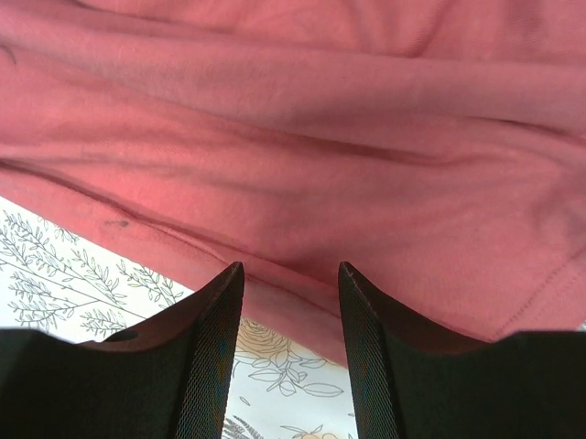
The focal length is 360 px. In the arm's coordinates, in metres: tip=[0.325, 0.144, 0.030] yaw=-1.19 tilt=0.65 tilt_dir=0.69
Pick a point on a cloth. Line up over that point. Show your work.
Cloth: pixel (397, 137)
Spot straight below the gripper: (298, 256)
Gap right in the picture ~ 0.040 m
Gap up in the picture ~ 0.053 m
Picture right, in the arm's axes = (cos(yaw), sin(yaw)) = (cos(-1.19), sin(-1.19)) = (0.372, -0.928)
Picture up, in the arm's axes = (-sin(yaw), cos(yaw)) = (0.928, 0.372)
Move = gap right * picture right + gap up * picture up = 0.040 * (0.372, -0.928) + 0.053 * (0.928, 0.372) = (0.064, -0.017) m
New position = tip + move = (0.325, 0.144) + (0.064, -0.017) = (0.389, 0.127) m
Length of the move = sqrt(0.064**2 + (-0.017)**2) = 0.066 m
Lined up before the move (within 0.02 m)? 0.066 >= 0.02, so no
